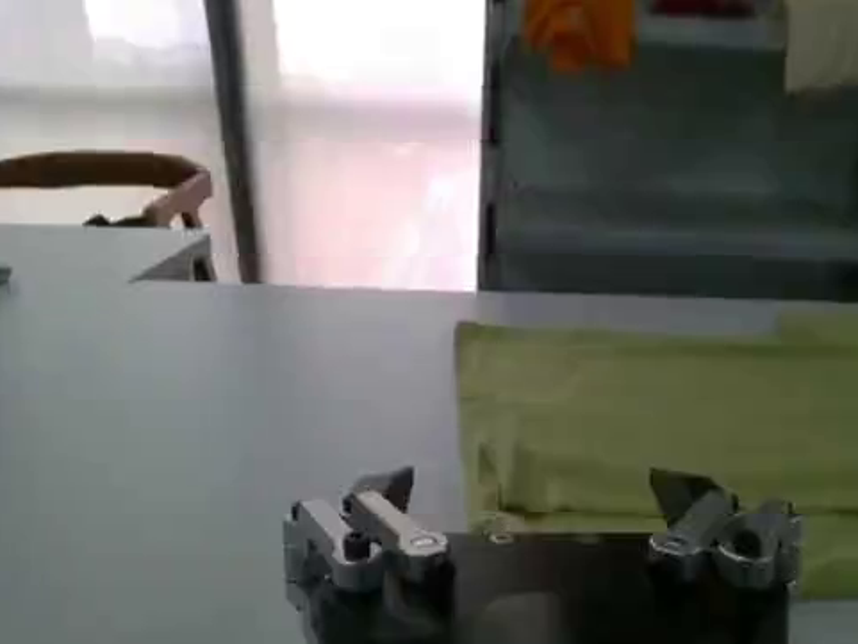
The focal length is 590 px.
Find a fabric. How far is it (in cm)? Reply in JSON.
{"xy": [580, 31], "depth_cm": 95.0}
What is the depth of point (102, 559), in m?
0.250
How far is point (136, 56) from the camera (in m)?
1.526
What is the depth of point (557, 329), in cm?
50.0
